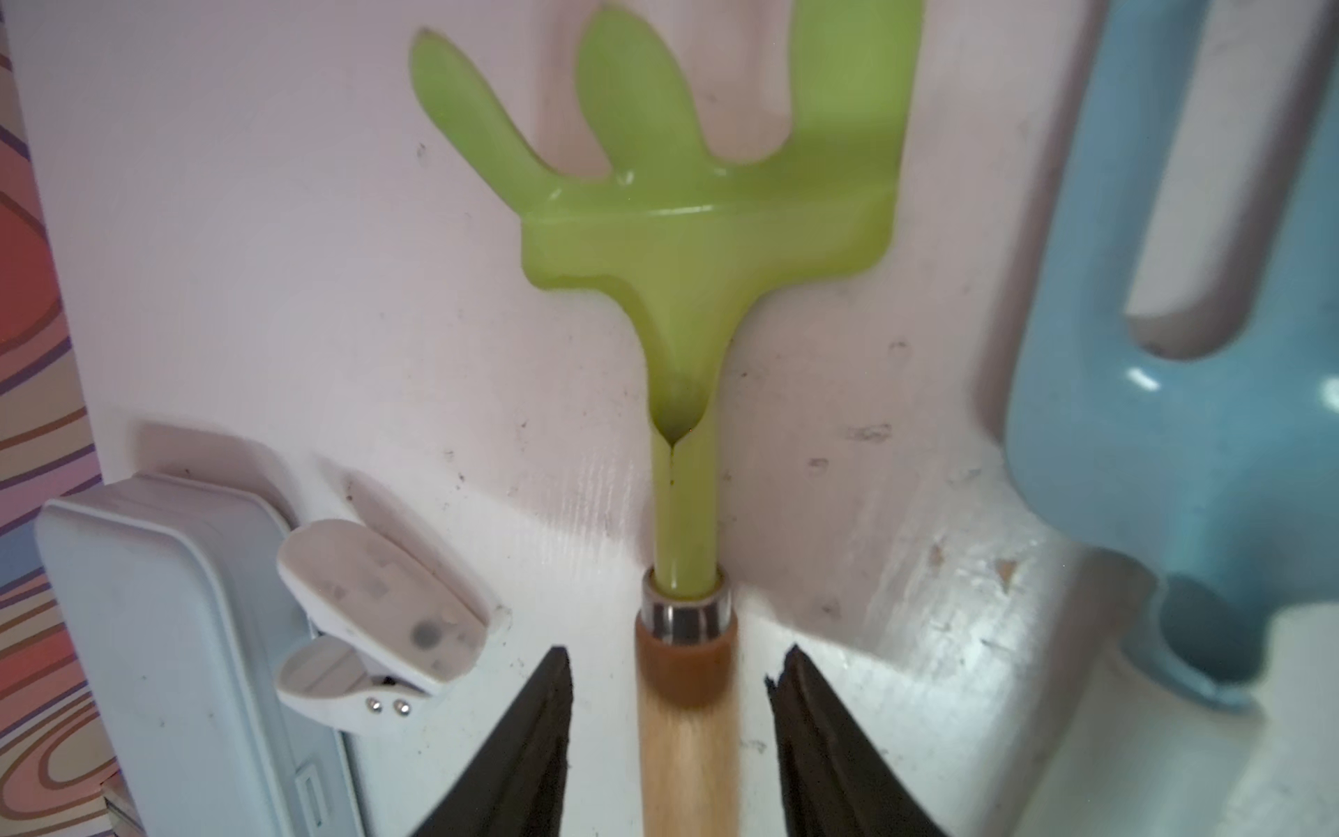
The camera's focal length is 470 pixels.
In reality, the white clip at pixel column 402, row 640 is 4.9 centimetres wide.
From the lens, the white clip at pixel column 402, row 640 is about 12.2 centimetres away.
